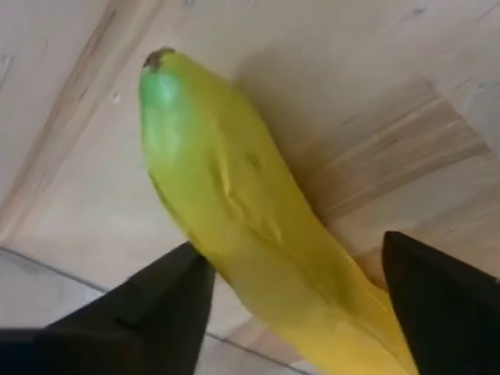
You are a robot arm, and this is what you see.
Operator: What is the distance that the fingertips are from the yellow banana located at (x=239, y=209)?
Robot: About 1.2 in
